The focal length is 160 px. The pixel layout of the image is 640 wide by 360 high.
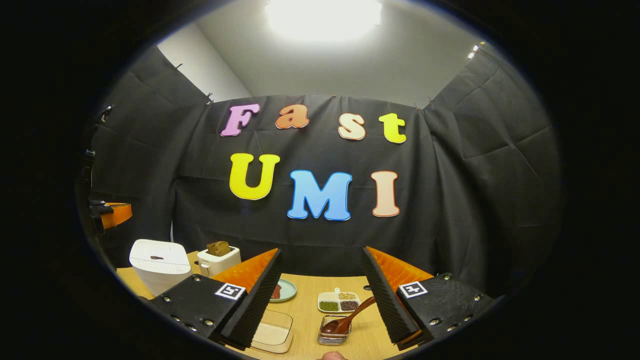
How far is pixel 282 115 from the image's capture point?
103.2 centimetres

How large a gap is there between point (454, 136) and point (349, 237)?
3.246ft

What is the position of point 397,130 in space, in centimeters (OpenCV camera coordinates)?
(56.0, -43.3, 103.0)

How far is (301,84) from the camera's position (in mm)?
2249

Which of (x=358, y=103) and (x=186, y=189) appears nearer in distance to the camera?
(x=186, y=189)

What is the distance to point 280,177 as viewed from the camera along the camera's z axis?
0.906 m

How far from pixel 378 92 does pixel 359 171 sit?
81.54 inches

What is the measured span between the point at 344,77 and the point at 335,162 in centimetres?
199.9

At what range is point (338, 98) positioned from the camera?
44.58 inches

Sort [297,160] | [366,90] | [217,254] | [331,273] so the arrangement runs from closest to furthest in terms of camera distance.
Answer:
[217,254], [331,273], [297,160], [366,90]

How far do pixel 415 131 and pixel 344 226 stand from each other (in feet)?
3.113

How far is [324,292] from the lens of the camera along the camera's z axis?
1.670 ft

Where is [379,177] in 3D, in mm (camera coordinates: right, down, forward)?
(345, -34, 901)

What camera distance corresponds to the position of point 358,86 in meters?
2.078

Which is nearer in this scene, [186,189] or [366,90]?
[186,189]

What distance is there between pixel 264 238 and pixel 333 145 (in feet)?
2.445

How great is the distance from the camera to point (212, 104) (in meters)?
1.015

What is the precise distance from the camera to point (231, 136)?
956 millimetres

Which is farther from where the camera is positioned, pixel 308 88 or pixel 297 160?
pixel 308 88

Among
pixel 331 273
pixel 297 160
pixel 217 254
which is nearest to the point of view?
pixel 217 254

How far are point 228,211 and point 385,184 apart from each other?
948 mm

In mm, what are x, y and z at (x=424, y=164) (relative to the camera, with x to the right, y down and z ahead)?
(674, -138, 890)

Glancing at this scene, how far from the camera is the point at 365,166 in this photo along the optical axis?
935 mm
